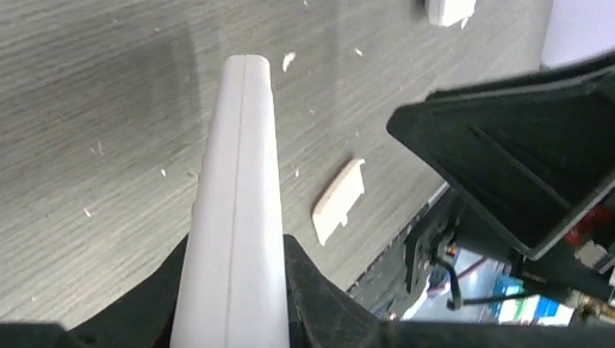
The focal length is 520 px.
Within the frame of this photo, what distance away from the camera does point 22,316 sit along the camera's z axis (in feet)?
0.52

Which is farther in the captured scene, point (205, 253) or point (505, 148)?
point (505, 148)

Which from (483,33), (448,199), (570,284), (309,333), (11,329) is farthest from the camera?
(448,199)

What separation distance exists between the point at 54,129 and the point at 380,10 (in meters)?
0.21

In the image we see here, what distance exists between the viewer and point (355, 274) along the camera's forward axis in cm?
38.7

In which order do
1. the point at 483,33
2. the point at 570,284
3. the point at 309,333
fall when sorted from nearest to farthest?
the point at 309,333 → the point at 570,284 → the point at 483,33

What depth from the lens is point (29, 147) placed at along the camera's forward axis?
14.5cm

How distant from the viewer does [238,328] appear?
0.07 meters

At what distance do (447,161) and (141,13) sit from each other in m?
0.13

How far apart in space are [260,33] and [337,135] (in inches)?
3.84

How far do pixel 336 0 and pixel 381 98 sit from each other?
0.09m

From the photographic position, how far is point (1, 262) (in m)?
0.15

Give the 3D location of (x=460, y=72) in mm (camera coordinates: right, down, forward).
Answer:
(125, -84, 443)

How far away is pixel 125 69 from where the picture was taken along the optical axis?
0.17 m

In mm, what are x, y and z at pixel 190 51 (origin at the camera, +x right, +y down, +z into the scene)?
(-44, -45, 188)

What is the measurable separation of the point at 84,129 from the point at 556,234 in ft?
0.56

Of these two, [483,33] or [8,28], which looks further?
[483,33]

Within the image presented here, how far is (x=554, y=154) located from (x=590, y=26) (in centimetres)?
55.6

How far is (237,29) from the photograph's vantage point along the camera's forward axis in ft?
0.68

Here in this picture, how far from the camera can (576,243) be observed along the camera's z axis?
0.20 meters

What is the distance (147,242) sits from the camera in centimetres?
19.8

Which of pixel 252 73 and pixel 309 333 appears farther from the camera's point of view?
pixel 252 73

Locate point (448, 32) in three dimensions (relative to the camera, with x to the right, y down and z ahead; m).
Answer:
(0.103, -0.105, 0.396)
